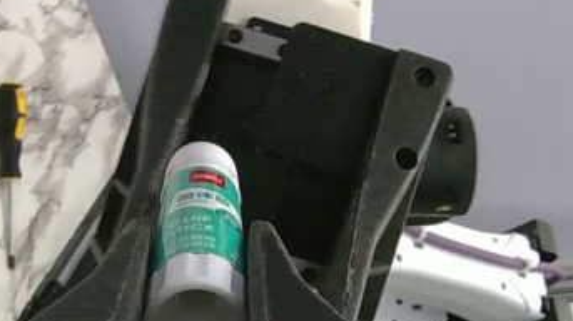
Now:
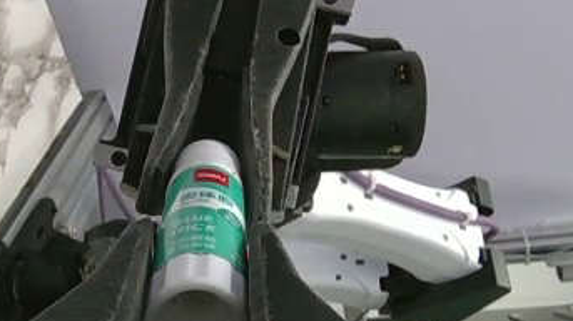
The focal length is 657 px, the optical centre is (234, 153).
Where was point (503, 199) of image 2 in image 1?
[571, 236]
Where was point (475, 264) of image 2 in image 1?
[537, 314]
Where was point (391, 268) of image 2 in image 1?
[449, 315]
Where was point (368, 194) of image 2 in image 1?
[418, 243]
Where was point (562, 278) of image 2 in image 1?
out of view
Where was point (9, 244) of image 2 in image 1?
[64, 284]
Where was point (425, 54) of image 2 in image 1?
[486, 83]
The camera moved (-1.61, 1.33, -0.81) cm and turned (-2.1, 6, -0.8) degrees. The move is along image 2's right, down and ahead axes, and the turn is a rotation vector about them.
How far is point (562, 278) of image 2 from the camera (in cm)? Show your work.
Match in image 1: out of view, so can't triangulate
Depth by eye ≈ 85.4 cm
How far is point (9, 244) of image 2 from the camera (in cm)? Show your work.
Match in image 1: (64, 284)
Lens distortion: small
Corrected for the turn = (64, 284) rotated by (2.1, -6, 0.8) degrees = (-12, 260)
Disparity in x = -12 - 9 = -21 px
Pixels from centre = -12 - 234 = -246 px
Depth = (focal length · move right - pixels from centre · move ahead) / disparity = (657 · (-1.61) - (-246) · (-0.81)) / (-21) = (-1057.77 - 199.26) / (-21) = -1257.03 / (-21) = 59.9 cm
